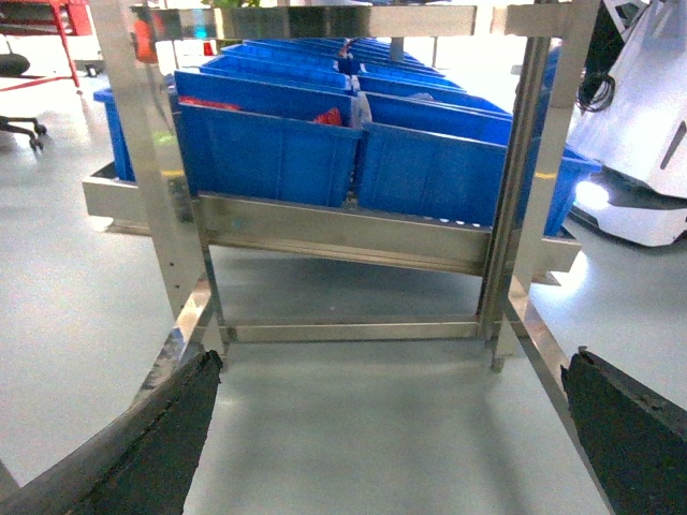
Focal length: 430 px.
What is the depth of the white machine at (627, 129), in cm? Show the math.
Physical size ≈ 66.2 cm
Endpoints: (627, 40), (627, 239)
Apparent size = 239 − 40 = 199 px
Depth = focal length × physical size ÷ apparent size = 430 × 66.2 ÷ 199 = 143.0 cm
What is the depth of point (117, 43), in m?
0.578
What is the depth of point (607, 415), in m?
0.084
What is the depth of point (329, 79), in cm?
142.4
